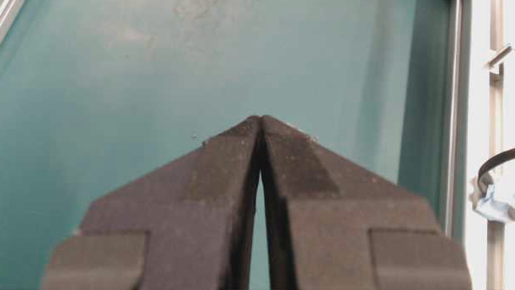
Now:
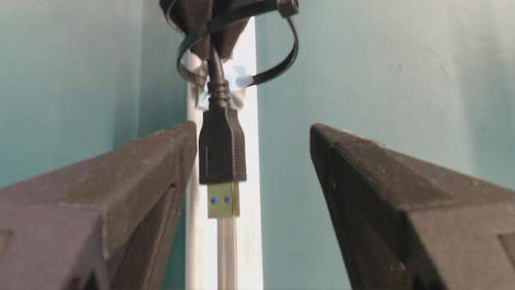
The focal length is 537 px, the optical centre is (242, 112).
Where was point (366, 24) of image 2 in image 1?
out of view
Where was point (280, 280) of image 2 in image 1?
out of view
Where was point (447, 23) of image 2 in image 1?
out of view
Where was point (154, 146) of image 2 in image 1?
on the gripper
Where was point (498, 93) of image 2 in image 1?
out of view
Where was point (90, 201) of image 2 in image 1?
on the gripper
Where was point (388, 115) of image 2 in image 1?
out of view
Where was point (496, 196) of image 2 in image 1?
on the gripper
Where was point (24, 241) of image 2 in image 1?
on the gripper
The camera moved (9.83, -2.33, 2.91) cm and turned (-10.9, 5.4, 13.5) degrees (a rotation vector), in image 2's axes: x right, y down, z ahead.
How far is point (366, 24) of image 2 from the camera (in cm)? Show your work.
Match in image 1: out of view, so can't triangulate
Depth ≈ 27.5 cm
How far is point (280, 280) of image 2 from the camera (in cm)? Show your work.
Match in image 1: out of view, so can't triangulate
Depth ≈ 23.0 cm
